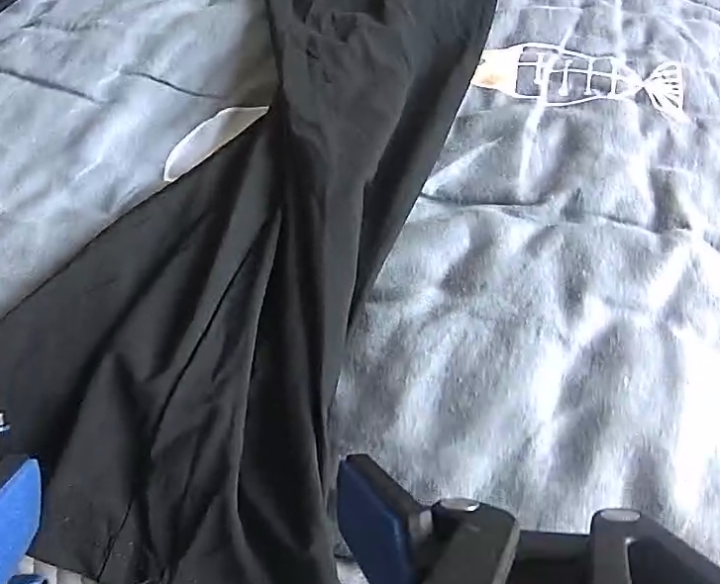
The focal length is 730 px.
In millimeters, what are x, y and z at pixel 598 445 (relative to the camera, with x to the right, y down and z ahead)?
(75, 46, 216)

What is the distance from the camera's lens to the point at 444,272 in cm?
25.9

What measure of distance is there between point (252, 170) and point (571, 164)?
0.139 meters

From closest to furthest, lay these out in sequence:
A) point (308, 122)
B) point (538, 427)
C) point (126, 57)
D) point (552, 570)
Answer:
point (552, 570), point (538, 427), point (308, 122), point (126, 57)

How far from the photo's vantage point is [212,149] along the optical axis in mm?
319

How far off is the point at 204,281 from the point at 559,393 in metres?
0.125

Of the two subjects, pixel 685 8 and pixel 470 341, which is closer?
pixel 470 341

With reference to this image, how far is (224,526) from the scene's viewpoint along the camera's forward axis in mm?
218

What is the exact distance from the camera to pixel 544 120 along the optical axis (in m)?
0.336

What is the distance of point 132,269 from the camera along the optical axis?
0.841 ft

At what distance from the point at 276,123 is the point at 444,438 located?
0.162 m

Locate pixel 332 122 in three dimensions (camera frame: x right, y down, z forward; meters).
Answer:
(-0.010, -0.072, 0.308)

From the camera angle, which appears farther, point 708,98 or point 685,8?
point 685,8

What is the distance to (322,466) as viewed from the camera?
22.1 centimetres

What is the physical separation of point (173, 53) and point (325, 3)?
9.0 centimetres

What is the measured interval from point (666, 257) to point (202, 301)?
0.573 ft

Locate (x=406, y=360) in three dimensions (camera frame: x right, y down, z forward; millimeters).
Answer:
(15, 22, 235)

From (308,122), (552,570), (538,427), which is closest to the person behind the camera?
(552,570)

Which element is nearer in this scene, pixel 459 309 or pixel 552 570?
pixel 552 570

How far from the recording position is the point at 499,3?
41.0 centimetres

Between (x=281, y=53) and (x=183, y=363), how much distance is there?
0.591ft

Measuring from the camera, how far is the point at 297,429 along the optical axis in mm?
223

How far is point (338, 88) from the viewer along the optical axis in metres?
0.327
